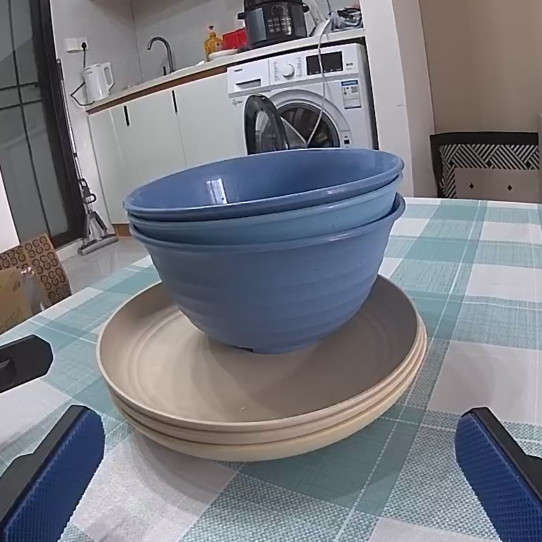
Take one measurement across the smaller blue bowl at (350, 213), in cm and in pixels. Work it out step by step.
Physical span ≈ 12.4 cm
Opposite edges: (148, 236), (394, 201)
Span in the image = √((394 - 148)² + (236 - 201)²) = 248 px
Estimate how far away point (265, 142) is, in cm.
171.9
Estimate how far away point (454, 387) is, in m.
0.228
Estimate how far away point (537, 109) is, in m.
1.569
